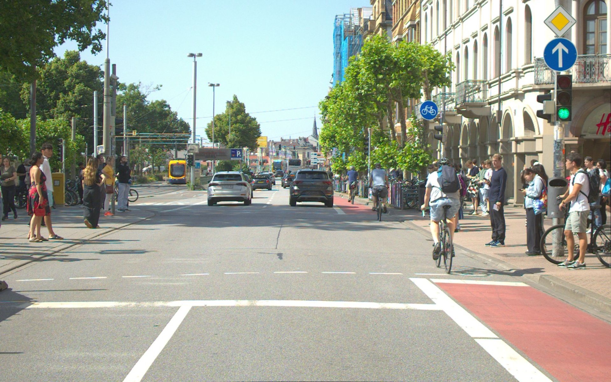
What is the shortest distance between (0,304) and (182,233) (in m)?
11.8

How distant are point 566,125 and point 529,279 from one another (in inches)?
945

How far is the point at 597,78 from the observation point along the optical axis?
39.0 metres

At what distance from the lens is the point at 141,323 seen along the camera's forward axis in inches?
415

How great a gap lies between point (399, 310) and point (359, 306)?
0.46 m

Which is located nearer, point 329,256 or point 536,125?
point 329,256

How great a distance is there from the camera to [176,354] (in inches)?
345

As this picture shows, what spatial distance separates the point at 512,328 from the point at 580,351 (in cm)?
129

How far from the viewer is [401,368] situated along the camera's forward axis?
832 cm

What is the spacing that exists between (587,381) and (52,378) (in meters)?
3.91

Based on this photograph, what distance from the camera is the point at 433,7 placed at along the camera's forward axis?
70.3m

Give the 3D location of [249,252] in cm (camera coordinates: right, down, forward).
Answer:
(-92, 109, 1846)

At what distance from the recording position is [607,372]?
27.7 ft

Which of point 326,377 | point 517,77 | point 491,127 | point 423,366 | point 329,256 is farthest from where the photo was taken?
point 491,127

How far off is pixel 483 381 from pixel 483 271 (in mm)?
8907

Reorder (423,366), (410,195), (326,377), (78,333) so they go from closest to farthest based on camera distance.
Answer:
(326,377)
(423,366)
(78,333)
(410,195)

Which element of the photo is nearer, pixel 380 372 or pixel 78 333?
pixel 380 372

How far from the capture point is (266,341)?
947cm

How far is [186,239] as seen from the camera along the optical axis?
21799 mm

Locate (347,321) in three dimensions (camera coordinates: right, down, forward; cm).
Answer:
(43, 131, 1071)

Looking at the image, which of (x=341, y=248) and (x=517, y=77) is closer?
(x=341, y=248)

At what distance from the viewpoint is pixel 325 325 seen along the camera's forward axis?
34.3 ft

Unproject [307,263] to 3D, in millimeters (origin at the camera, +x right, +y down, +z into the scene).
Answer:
(69, 1157, 16729)
